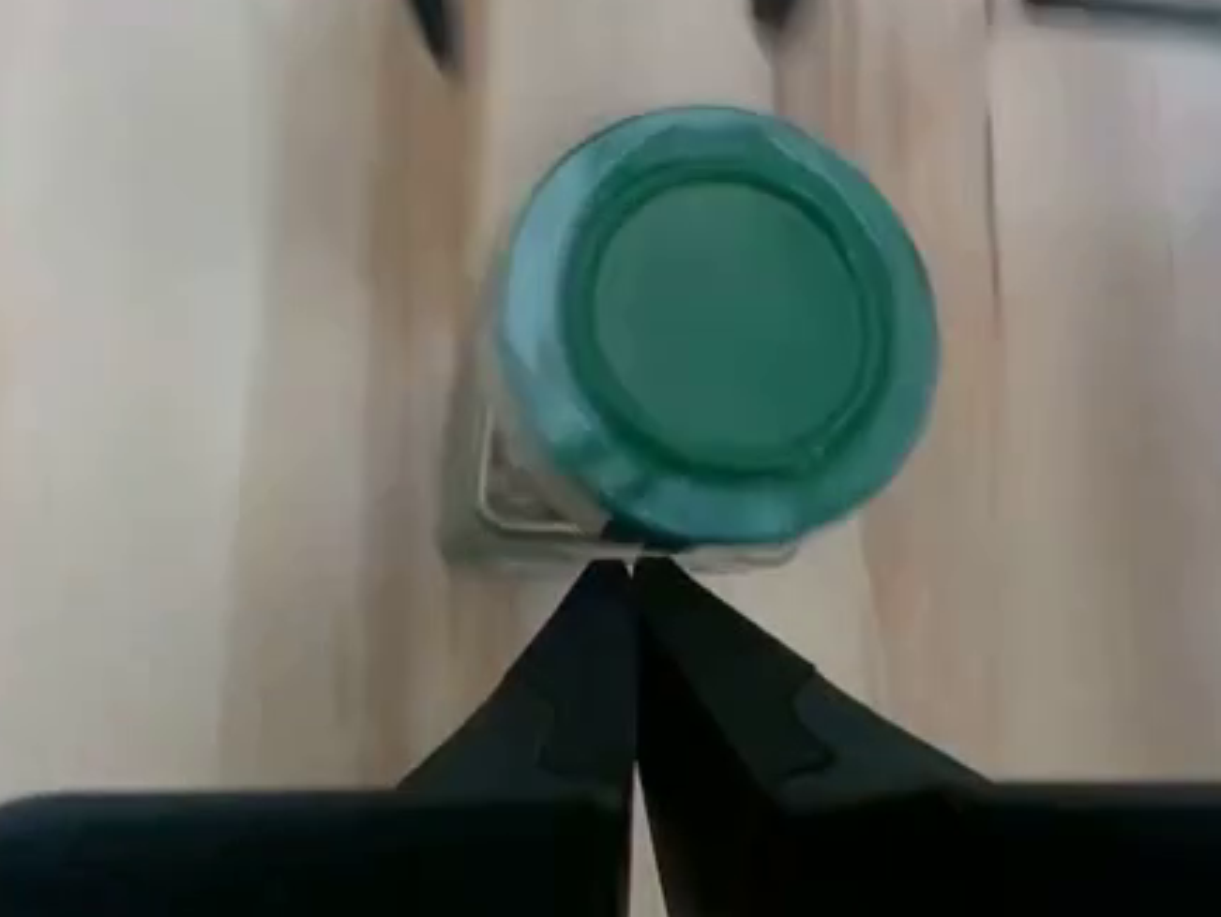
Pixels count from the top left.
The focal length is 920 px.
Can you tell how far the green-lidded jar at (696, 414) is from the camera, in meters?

Close to 0.083 meters.

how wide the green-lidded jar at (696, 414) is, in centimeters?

roughly 4.4 centimeters

